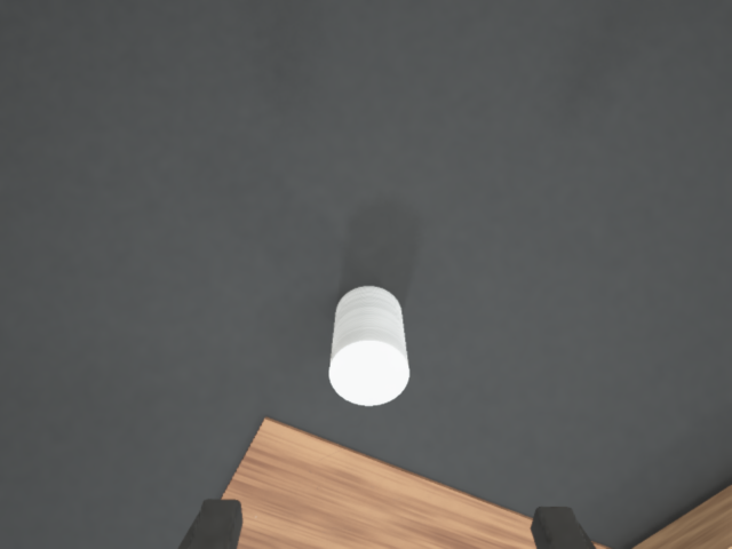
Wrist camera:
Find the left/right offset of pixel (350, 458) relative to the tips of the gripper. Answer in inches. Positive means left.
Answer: +0.5
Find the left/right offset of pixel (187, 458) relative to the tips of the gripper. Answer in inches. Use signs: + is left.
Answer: +3.6
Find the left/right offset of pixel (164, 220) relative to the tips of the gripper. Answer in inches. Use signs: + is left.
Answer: +3.2
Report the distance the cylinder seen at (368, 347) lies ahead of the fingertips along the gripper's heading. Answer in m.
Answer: 0.051
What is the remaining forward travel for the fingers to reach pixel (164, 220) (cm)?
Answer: 9.1
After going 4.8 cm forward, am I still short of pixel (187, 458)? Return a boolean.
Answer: True
